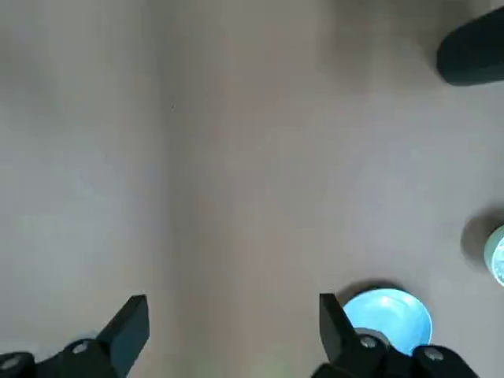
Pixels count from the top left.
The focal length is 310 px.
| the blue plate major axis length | 7 inches |
